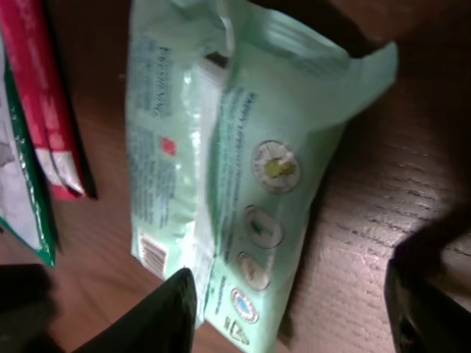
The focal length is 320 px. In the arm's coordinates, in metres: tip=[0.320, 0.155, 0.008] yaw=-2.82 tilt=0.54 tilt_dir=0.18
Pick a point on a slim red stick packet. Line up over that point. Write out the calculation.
Slim red stick packet: at (53, 140)
Going straight down, the gripper lands at: (285, 287)
Offset right in the picture ≈ -0.147 m
Offset up in the picture ≈ 0.024 m
Picture right, in the arm's axes = (cos(yaw), sin(yaw)) = (cos(-2.82), sin(-2.82)) = (-0.949, -0.316)
Picture up, in the arm's axes = (-sin(yaw), cos(yaw)) = (0.316, -0.949)
Move = offset right × picture right + offset up × picture up = -0.147 × (-0.949, -0.316) + 0.024 × (0.316, -0.949) = (0.147, 0.024) m
New position = tip + move = (0.320, 0.155) + (0.147, 0.024) = (0.467, 0.179) m
Distance to move = √(0.147² + 0.024²) = 0.149 m
Already lined up (within 0.02 m)? 0.149 ≥ 0.02, so no
